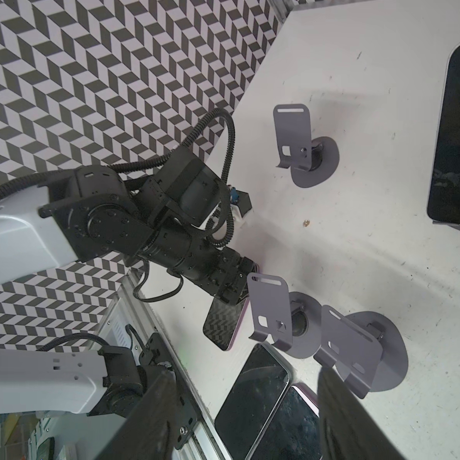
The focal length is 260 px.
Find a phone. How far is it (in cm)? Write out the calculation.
Position in the image: (261, 383)
Edge pixels: (230, 391), (272, 414)
Size in the image = √((272 - 230)² + (414 - 391)²) = 48 px
Real size ≈ 6.6 cm
Distance = focal length · real size / size in the image = 260 · 6.6 / 48 = 35.8 cm
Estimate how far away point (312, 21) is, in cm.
53.6
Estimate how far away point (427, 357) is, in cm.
26.8
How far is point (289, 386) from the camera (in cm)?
34.2
